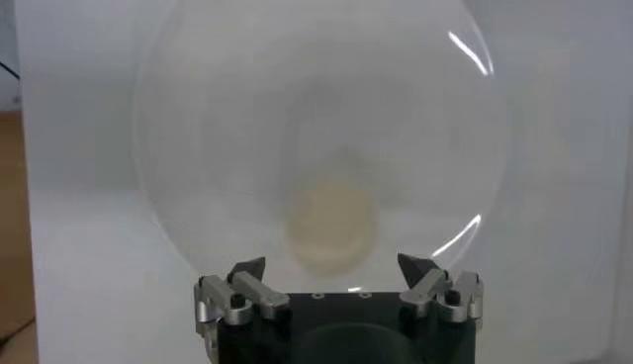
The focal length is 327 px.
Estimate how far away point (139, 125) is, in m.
0.25
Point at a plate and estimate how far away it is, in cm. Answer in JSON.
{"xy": [199, 149], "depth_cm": 26.1}
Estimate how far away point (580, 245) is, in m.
0.36
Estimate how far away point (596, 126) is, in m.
0.35
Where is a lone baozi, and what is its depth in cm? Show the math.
Position in the image: (331, 223)
Edge pixels: (331, 178), (331, 274)
Apparent size = 274 - 178 = 96 px
Actual size ≈ 8.6 cm
Distance = focal length · actual size / apparent size = 327 · 8.6 / 96 = 29.3 cm
